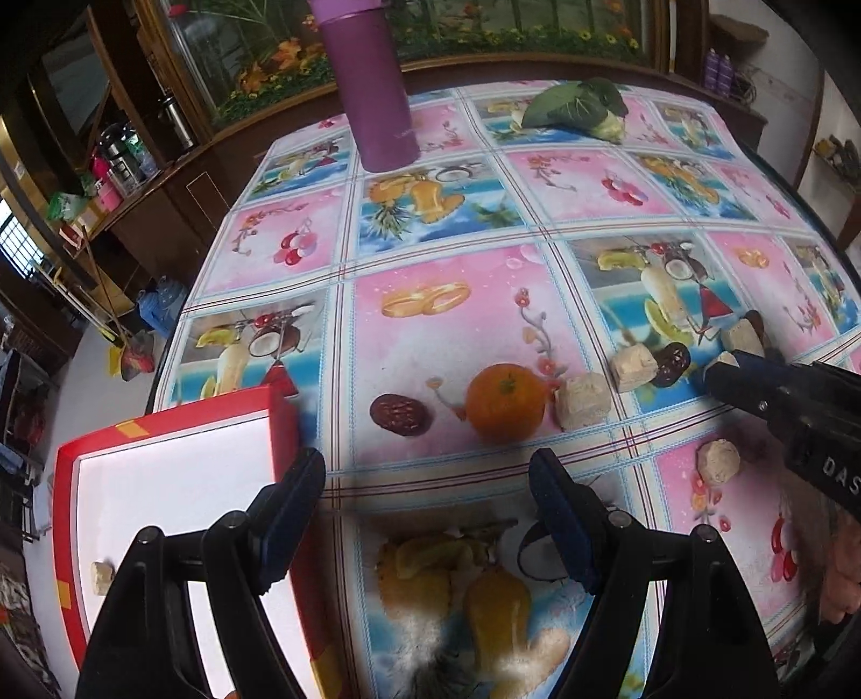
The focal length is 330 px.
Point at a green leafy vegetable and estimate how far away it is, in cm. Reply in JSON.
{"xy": [576, 105], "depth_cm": 26.5}
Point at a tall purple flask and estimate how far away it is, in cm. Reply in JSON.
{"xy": [376, 91], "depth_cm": 22.3}
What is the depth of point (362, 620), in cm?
11.6
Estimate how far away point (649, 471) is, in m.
0.13
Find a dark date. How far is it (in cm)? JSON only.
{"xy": [401, 415], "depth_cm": 14.9}
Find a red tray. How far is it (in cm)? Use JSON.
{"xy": [178, 424], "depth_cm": 15.5}
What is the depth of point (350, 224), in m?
0.26
